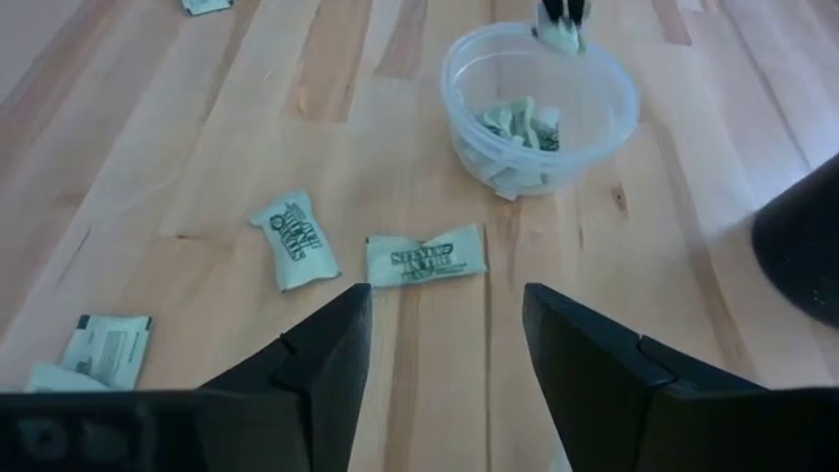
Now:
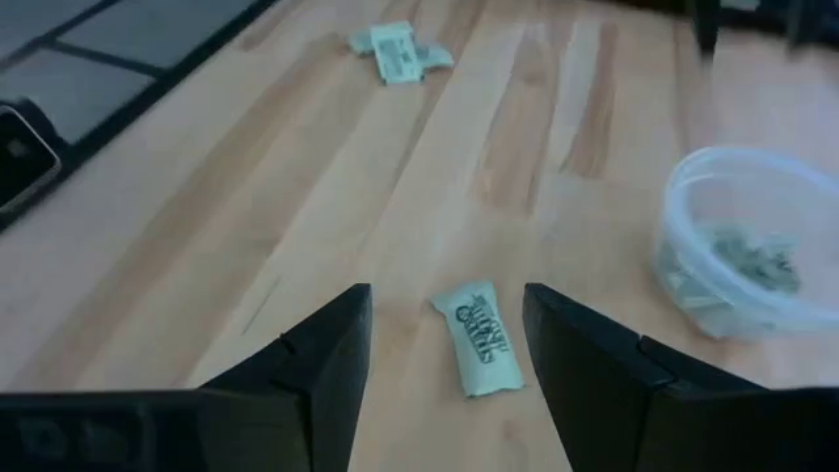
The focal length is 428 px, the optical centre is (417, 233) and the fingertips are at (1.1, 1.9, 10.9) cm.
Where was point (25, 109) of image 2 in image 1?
out of view
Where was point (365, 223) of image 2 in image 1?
[178, 159]
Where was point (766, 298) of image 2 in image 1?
[537, 157]
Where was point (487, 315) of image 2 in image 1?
[297, 219]
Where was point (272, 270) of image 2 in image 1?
[81, 222]
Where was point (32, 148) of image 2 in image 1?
out of view
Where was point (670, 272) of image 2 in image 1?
[464, 149]
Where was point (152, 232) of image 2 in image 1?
out of view
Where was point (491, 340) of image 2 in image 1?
[302, 239]
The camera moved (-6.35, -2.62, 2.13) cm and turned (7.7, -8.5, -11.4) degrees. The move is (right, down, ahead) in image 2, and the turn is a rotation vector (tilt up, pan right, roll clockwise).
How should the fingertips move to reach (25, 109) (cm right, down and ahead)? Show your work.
Same point in image 1: out of view, so can't triangulate
Depth by eye ≈ 22.7 cm
Right of the camera ≈ -21.0 cm
Down from the camera ≈ -6.7 cm
Offset = (right, down, depth) − fingertips = (-21.0, -6.7, 22.7) − (1.1, 1.9, 10.9) = (-22.1, -8.6, 11.8) cm
Between the fingers? no
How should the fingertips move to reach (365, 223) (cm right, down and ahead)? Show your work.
Same point in image 1: (178, 159)
Lens distortion: small
With the camera's turn undone = (178, 159) rotated by (-7.7, 8.5, 11.4) degrees = (271, 184)
Parallax in x = 271 − 365 = -94 px
Pixels from centre = 271 − 417 = -146 px
Depth = (focal length × move right − pixels from centre × move ahead) ÷ parallax = (428 × (-6.35) − (-146) × 2.13) ÷ (-94) = (-2717.8 − (-310.98)) ÷ (-94) = -2406.82 ÷ (-94) = 25.6 cm
Right of the camera = (x − centre x) × depth ÷ focal length = (365 − 417) × 25.6 ÷ 428 = -3.1 cm
Down from the camera = (y − centre y) × depth ÷ focal length = (223 − 233) × 25.6 ÷ 428 = -0.6 cm
Offset = (right, down, depth) − fingertips = (-3.1, -0.6, 25.6) − (1.1, 1.9, 10.9) = (-4.2, -2.5, 14.7) cm
Between the fingers? no
